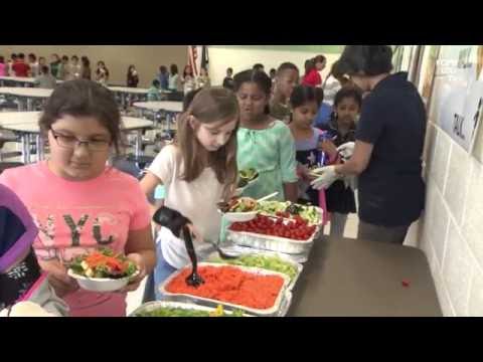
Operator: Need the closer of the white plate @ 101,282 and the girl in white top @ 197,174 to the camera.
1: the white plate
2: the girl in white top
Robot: 1
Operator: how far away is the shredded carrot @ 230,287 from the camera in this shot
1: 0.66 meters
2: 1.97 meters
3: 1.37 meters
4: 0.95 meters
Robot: 2
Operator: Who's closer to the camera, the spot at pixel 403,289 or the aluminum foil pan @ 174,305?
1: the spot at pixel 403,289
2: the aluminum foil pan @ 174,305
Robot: 2
